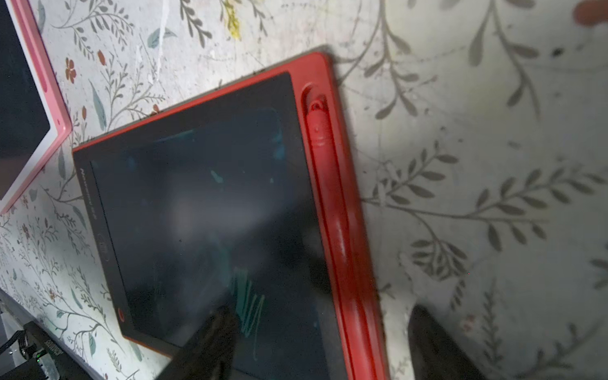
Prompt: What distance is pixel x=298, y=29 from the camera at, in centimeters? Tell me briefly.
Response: From the lens, pixel x=298, y=29 is about 9 cm away.

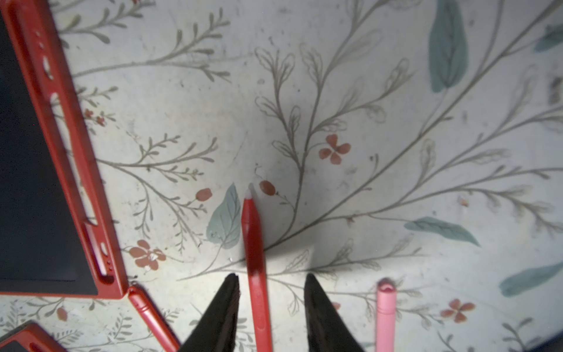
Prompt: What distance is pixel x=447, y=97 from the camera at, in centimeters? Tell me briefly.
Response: From the lens, pixel x=447, y=97 is about 7 cm away.

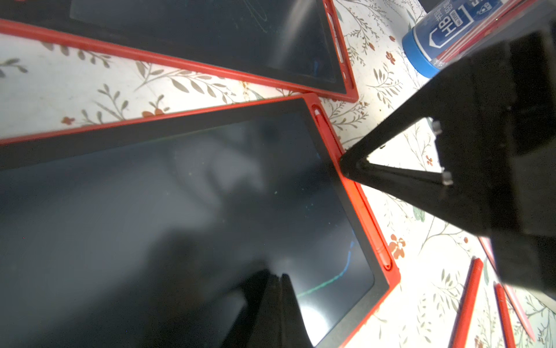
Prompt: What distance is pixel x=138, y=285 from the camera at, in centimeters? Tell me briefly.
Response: From the lens, pixel x=138, y=285 is about 8 cm away.

